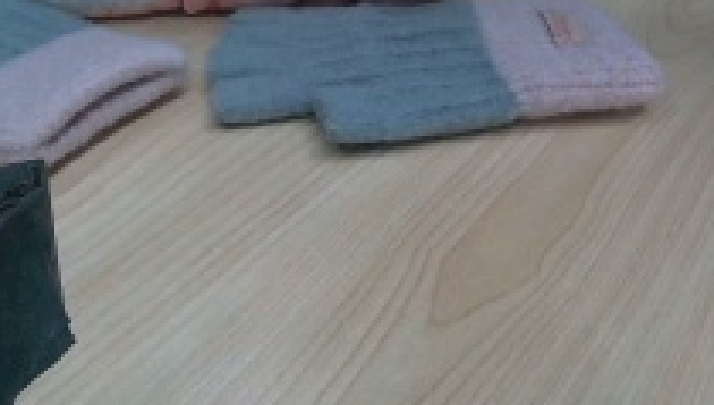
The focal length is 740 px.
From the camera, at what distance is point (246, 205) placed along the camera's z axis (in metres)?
0.22

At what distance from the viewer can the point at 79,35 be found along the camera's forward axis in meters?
0.28

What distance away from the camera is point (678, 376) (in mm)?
169

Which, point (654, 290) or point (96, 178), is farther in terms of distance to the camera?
point (96, 178)

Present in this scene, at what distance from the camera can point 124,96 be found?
0.826 feet

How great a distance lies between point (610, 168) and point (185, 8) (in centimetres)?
19.4

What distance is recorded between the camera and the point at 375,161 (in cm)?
23.6

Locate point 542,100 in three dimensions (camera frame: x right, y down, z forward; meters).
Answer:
(0.063, -0.035, 0.252)

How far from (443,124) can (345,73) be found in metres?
0.04

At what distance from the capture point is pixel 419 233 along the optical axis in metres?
0.21

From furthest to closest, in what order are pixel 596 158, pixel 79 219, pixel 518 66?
pixel 518 66 > pixel 596 158 > pixel 79 219

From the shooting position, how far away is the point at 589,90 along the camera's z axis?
0.25 m

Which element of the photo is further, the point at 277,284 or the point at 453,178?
the point at 453,178

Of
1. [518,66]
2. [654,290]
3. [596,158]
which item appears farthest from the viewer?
[518,66]

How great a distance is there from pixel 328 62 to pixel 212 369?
138 millimetres

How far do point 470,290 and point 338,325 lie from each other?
0.04m

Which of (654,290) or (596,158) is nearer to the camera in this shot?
(654,290)

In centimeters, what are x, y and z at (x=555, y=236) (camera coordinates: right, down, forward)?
(5.5, 0.9, 20.7)

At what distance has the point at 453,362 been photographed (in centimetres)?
17.1

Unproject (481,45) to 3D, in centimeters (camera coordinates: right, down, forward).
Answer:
(4.6, -5.9, 27.5)

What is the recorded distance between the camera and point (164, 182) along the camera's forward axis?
22.6 cm

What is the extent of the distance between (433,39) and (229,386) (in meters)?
0.17

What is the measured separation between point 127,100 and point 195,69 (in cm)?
4.1
